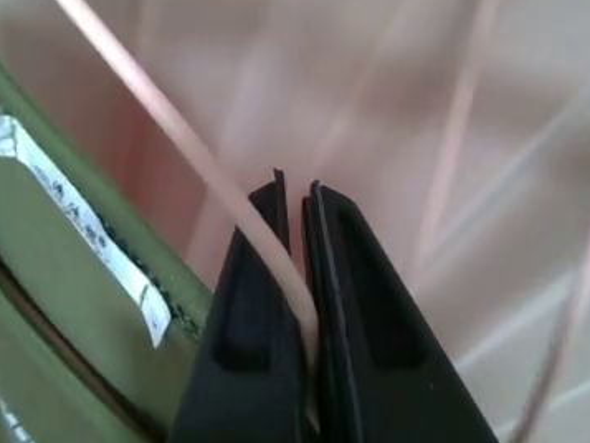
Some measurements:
### Depth reading at the spot at pixel (544,265) in mm? Roughly is fine. Reply in plain English.
Somewhere near 663mm.

### please estimate depth for the spot at pixel (470,45)
I need it in mm. Roughly is fine. Reply in plain English.
426mm from the camera.

### Figure out whether the spot at pixel (584,237) or the spot at pixel (572,75) is nearer the camera. Reply in plain English.
The spot at pixel (572,75), by the look of it.

### I want to know how far the spot at pixel (554,210) is from the camera. I need it in mm. Roughly is fine. Reply in plain English.
Roughly 582mm from the viewpoint.

### Distance between the spot at pixel (584,237) and the spot at pixel (572,75) please
I need it in mm. Roughly is fine. Reply in plain English.
roughly 238mm

